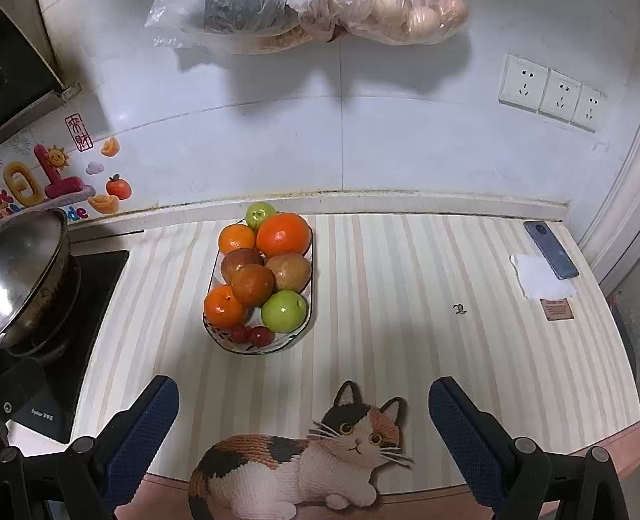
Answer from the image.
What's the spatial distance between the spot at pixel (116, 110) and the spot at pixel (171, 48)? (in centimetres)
In the real scene, the spot at pixel (116, 110) and the spot at pixel (171, 48) are separated by 15.1 centimetres, point to point.

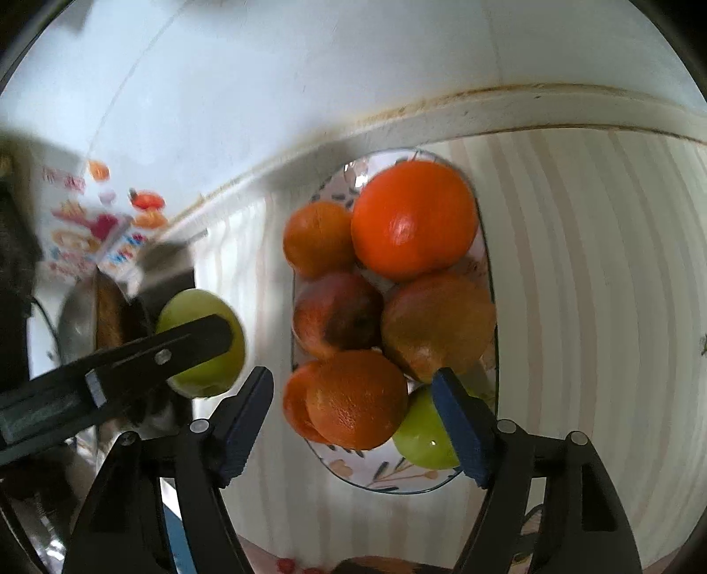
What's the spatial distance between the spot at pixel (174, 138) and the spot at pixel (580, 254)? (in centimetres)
In the real scene, the spot at pixel (174, 138) and the spot at pixel (580, 254) are separated by 38.0 centimetres, point to point.

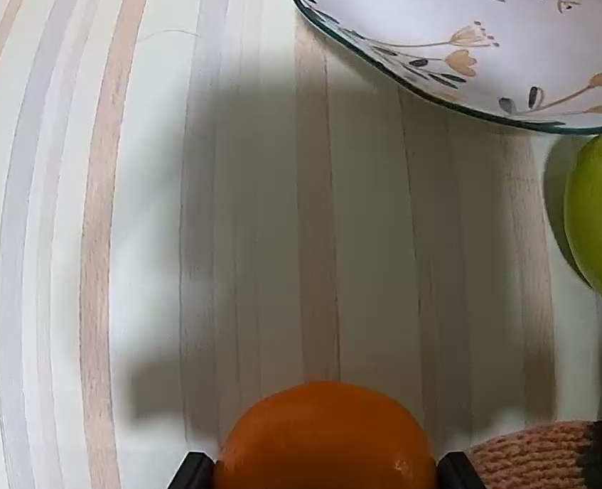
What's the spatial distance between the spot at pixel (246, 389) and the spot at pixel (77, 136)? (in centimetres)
In the real scene, the spot at pixel (246, 389) and the spot at pixel (77, 136) are separated by 12.4 centimetres, point to point.

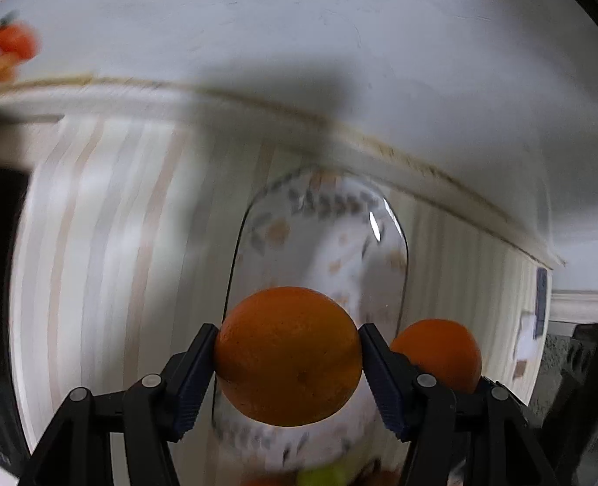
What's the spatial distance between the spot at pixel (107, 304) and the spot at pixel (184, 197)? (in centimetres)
In the real scene, the spot at pixel (107, 304) and the spot at pixel (184, 197) are separated by 11.1 centimetres, point to point.

